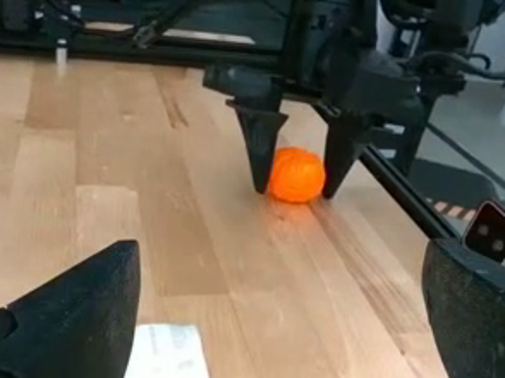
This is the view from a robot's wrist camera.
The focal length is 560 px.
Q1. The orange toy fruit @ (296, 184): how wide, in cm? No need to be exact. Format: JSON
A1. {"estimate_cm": 4}

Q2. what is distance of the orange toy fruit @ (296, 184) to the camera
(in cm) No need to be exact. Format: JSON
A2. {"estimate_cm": 46}

